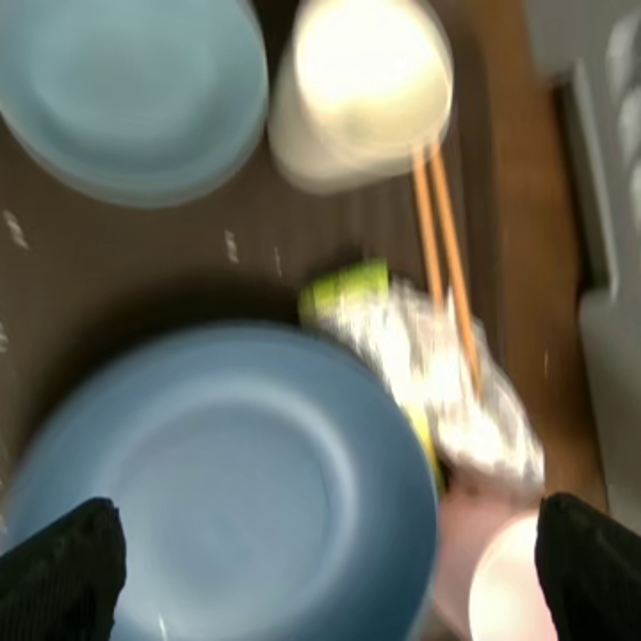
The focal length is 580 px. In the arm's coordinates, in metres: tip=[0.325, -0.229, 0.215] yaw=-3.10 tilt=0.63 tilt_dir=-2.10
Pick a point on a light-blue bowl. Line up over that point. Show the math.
Light-blue bowl: pixel (129, 79)
Where the gripper would land: (166, 412)
Error right in the picture ~ -0.024 m
Error up in the picture ~ 0.167 m
Picture right, in the arm's axes = (cos(yaw), sin(yaw)) = (cos(-3.10), sin(-3.10)) = (-0.999, -0.042)
Picture up, in the arm's axes = (-sin(yaw), cos(yaw)) = (0.042, -0.999)
Move = error right * picture right + error up * picture up = -0.024 * (-0.999, -0.042) + 0.167 * (0.042, -0.999) = (0.031, -0.166) m
Goal = tip + move = (0.325, -0.229) + (0.031, -0.166) = (0.356, -0.395) m
Length of the move = sqrt(0.031**2 + (-0.166)**2) = 0.169 m
Lined up to begin with (within 0.02 m)? 0.169 >= 0.02, so no
